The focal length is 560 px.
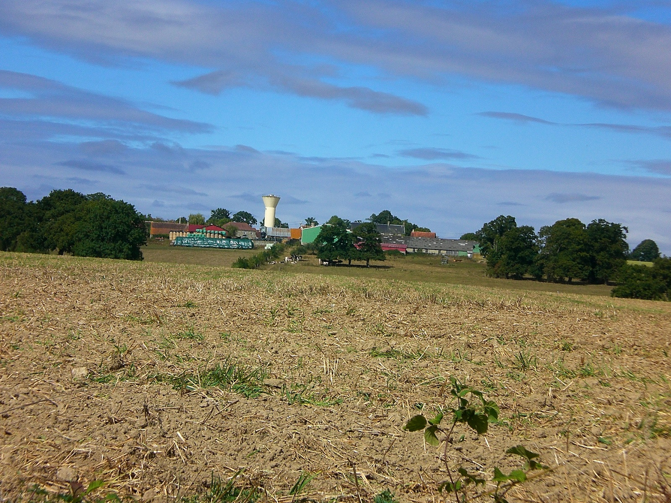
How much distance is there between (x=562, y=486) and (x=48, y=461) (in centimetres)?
392

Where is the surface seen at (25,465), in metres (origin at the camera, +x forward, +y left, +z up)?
(4.22, 2.34, -1.61)

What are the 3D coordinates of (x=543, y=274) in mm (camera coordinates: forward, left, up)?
(66625, -24730, -2720)

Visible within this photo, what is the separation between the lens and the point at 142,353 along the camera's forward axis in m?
7.21

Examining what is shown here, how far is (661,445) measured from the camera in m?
5.01

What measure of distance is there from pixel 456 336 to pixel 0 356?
664 centimetres

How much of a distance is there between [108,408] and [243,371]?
1718mm

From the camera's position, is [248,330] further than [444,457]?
Yes

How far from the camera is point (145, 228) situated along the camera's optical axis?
56.7 m

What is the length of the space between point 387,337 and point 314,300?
4245mm

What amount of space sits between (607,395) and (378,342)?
3.26 m

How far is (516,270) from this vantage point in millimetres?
66438

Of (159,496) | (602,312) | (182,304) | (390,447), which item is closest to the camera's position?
(159,496)

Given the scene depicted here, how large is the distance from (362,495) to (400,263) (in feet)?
242

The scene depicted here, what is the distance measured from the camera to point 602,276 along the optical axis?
65.2 meters

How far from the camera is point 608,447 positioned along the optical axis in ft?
16.5

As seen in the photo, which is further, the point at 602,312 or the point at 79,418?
the point at 602,312

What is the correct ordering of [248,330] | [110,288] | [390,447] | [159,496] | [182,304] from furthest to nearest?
1. [110,288]
2. [182,304]
3. [248,330]
4. [390,447]
5. [159,496]

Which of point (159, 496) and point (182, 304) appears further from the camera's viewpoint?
point (182, 304)

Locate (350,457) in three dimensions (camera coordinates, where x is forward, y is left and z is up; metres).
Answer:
(4.66, -0.13, -1.71)

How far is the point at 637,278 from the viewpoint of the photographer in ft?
160

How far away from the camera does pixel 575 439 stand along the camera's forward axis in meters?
5.21

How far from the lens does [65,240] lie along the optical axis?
54.1m
